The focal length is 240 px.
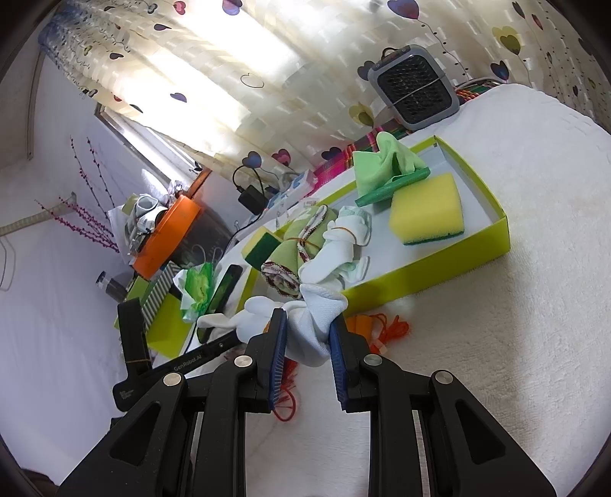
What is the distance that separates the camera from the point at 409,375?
0.231ft

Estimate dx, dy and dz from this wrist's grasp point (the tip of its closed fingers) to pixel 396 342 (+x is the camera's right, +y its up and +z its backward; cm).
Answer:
(6.3, -2.3, -1.7)

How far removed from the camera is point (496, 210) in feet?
0.36

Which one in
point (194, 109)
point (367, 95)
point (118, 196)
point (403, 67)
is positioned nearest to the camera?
point (403, 67)

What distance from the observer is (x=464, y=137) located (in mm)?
209

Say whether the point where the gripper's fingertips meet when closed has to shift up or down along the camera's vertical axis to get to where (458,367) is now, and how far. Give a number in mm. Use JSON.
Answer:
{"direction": "down", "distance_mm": 28}

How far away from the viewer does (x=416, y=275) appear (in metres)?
0.14

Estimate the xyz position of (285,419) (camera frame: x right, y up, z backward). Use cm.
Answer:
(-1.5, -13.9, -16.5)

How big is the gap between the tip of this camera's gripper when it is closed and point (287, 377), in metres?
0.10

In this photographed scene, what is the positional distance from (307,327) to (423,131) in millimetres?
355

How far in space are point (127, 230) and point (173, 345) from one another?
0.37 metres

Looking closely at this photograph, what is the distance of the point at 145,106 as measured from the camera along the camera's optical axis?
0.40 meters

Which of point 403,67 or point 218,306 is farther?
point 218,306

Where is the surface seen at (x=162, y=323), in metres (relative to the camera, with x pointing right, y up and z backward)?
(-0.331, -0.157, -0.462)

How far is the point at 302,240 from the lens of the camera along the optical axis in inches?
9.80

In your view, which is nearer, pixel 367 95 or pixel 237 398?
pixel 237 398

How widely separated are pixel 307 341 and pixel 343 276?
0.340 ft

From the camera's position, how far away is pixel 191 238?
639 millimetres

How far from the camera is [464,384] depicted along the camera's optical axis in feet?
0.31

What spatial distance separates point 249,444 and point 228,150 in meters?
0.56

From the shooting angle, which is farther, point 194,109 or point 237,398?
point 194,109

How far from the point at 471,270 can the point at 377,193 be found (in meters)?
0.10

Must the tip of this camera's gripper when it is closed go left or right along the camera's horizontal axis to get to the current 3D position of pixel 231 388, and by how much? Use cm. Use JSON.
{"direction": "left", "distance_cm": 2.4}

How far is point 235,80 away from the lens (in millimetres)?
369

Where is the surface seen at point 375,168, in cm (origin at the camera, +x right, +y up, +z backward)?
(6.2, 7.6, -18.9)

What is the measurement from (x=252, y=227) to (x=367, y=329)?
1.488 ft

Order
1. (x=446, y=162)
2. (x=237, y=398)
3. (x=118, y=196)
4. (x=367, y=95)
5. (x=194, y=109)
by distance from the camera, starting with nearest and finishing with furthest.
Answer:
(x=237, y=398)
(x=446, y=162)
(x=367, y=95)
(x=194, y=109)
(x=118, y=196)
